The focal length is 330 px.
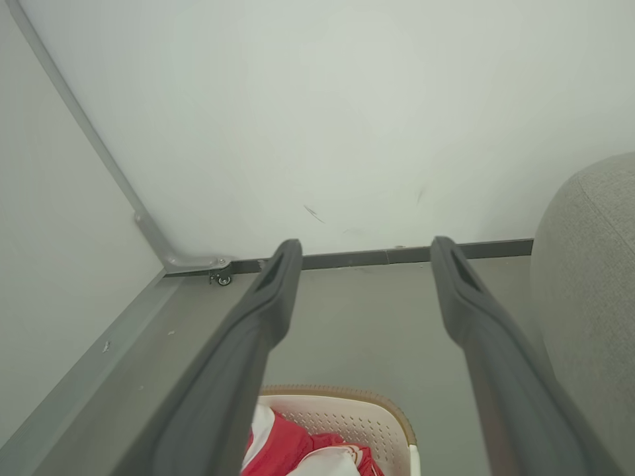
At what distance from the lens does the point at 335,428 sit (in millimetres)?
483

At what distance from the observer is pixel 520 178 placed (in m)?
0.65

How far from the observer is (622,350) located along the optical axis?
24.3 cm

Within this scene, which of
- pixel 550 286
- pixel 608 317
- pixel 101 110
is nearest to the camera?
pixel 608 317

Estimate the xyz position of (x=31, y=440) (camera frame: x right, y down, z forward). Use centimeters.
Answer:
(-57.8, 41.0, 68.4)

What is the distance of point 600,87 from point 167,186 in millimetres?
990

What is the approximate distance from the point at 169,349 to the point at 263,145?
55.8 cm

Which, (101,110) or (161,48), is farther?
(101,110)

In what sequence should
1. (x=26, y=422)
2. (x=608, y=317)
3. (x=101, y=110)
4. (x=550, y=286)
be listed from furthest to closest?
(x=101, y=110) > (x=26, y=422) > (x=550, y=286) > (x=608, y=317)

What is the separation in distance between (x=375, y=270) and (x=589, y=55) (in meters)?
0.61

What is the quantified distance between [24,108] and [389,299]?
907 millimetres

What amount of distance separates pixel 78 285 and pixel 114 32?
1.854 feet

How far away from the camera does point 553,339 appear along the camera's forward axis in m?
0.39

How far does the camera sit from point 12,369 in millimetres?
661

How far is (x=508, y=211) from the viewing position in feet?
2.28

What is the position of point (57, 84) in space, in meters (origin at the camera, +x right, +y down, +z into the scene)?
(-0.608, -0.360, 0.800)

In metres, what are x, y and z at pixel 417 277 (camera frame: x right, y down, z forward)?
(0.247, 0.098, 0.794)

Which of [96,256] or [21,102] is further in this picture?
[96,256]

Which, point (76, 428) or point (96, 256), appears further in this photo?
point (96, 256)

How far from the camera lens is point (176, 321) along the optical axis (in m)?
0.94

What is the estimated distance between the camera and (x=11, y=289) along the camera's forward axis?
0.68 m

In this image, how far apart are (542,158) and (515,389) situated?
2.324ft

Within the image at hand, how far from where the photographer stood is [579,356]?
30.9 cm
